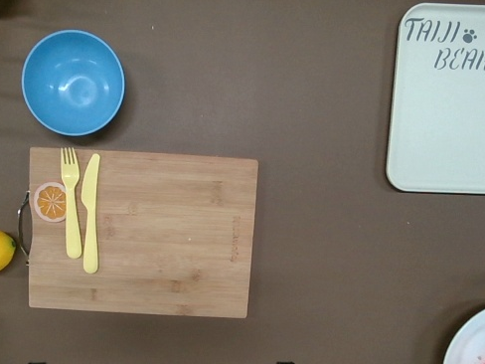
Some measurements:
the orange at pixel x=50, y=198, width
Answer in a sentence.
I'd put it at 4.7 cm.
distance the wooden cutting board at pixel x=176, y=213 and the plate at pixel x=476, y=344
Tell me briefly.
Around 51.7 cm, point to point.
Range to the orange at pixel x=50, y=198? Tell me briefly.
Roughly 55.6 cm.
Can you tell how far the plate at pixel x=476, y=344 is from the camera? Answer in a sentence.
It's about 60.3 cm away.
